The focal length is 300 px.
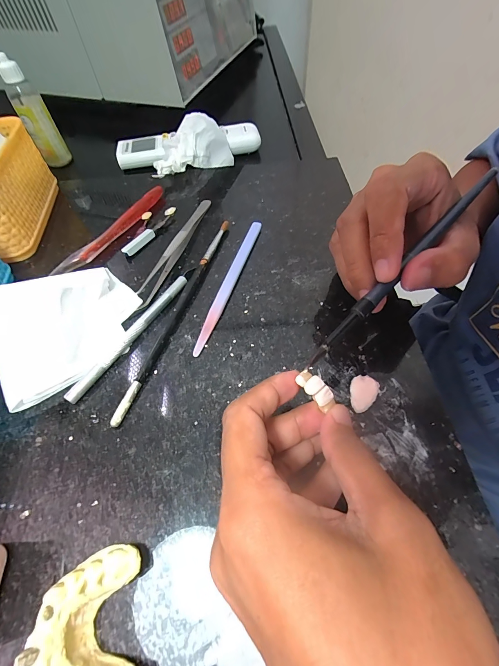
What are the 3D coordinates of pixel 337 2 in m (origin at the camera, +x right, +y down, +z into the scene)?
(0.222, -0.835, 0.762)

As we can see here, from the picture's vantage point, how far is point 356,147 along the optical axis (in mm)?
1064

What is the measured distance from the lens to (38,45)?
412 mm

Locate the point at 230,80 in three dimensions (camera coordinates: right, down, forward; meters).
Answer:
(-0.033, -0.431, 0.516)

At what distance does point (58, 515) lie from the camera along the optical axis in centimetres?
15.6

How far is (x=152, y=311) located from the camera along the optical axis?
0.220 meters

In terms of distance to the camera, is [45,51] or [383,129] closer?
[45,51]

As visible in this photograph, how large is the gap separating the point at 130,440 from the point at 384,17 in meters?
1.241

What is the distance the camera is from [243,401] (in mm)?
133

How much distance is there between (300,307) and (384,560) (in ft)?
0.518

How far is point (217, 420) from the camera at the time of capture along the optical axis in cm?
18.0

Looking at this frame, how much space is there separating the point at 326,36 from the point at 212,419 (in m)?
1.084

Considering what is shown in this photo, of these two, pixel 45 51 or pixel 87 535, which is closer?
pixel 87 535

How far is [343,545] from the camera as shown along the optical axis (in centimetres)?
9.1

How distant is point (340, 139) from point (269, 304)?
3.481ft

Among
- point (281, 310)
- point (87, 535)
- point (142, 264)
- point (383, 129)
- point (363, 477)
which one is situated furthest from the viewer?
point (383, 129)

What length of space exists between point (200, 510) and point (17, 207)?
0.277 metres

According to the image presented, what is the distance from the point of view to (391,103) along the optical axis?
3.393ft

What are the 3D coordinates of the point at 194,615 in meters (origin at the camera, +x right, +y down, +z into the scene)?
(-0.024, 0.124, 0.132)

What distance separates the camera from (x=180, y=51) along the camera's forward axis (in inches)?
15.75

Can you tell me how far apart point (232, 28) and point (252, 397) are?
64.1 cm

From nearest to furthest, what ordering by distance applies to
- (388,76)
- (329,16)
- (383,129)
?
(329,16) → (388,76) → (383,129)

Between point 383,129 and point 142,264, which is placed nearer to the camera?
point 142,264
